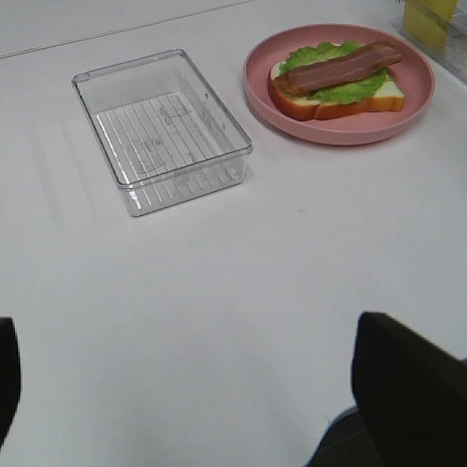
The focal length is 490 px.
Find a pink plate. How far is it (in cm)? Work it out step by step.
Position in the image: (413, 74)
Opposite edges: (245, 84), (434, 84)
Size in pixels = 434 − 245 = 189 px
Physical size ≈ 20.2 cm
Depth = focal length × physical size ÷ size in pixels = 490 × 20.2 ÷ 189 = 52.4 cm
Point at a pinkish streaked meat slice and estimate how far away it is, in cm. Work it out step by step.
Position in the image: (353, 67)
Opposite edges: (282, 89), (398, 50)
Size in pixels = √((398 − 282)² + (89 − 50)²) = 122 px
Physical size ≈ 14.6 cm
Depth = focal length × physical size ÷ size in pixels = 490 × 14.6 ÷ 122 = 58.6 cm
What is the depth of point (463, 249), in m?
0.434
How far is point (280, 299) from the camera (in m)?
0.409
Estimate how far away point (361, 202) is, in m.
0.475
